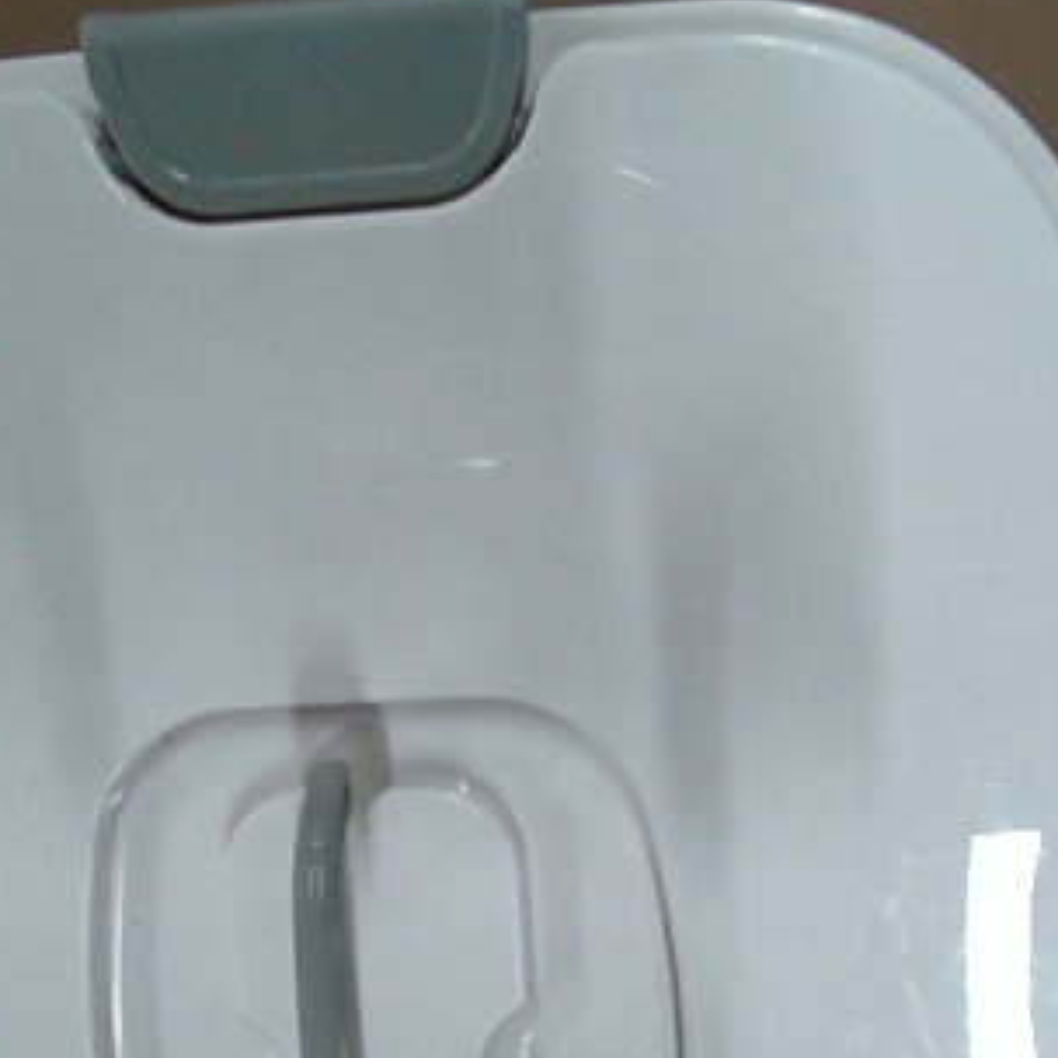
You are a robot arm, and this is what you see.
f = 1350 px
- Confirm or deny: the grey clip seen at (x=308, y=102) is wider than 50 millimetres. Write 1 for yes and 0 for no.
- 0
- What does the grey clip seen at (x=308, y=102) measure lengthwise? Tell me briefly.
- Around 60 millimetres, longest side.
- the depth at the grey clip seen at (x=308, y=102)? Tell me briefly.
- That's 192 millimetres.
